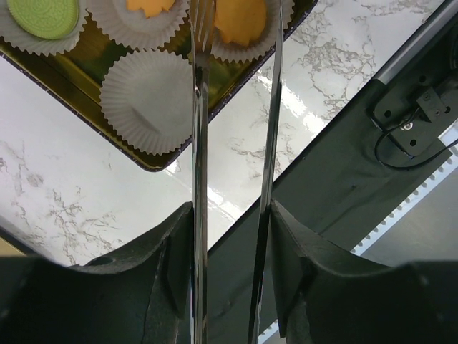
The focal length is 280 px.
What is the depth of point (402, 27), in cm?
23.7
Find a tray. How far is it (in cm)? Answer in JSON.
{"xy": [72, 75], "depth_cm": 20.9}
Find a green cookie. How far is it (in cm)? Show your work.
Location: (50, 19)
Edges: (15, 19), (77, 19)
Apparent span = 77 − 15 = 62 px
Real span ≈ 4.1 cm
Distance from the camera = focal length × real span ÷ apparent span = 280 × 4.1 ÷ 62 = 18.5 cm
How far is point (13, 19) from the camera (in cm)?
19.7
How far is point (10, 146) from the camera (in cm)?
23.7
